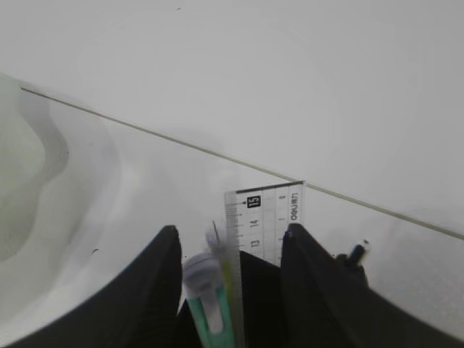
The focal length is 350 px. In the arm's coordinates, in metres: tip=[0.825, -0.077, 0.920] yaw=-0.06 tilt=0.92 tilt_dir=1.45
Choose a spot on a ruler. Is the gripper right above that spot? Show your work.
Ruler: pixel (264, 221)
Spot straight below the gripper: (226, 247)
Error right in the image ≈ 0.014 m
Error up in the image ≈ 0.009 m
Image right, in the arm's axes = (cos(yaw), sin(yaw)) = (cos(-0.06), sin(-0.06)) = (0.998, -0.060)
Image up, in the arm's axes = (-sin(yaw), cos(yaw)) = (0.060, 0.998)
Move = error right * image right + error up * image up = 0.014 * (0.998, -0.060) + 0.009 * (0.060, 0.998) = (0.015, 0.008) m
Goal = tip + move = (0.825, -0.077) + (0.015, 0.008) = (0.840, -0.069) m
Distance to move = sqrt(0.015^2 + 0.008^2) = 0.017 m
Lined up (within 0.02 m)? 0.017 < 0.02, so yes
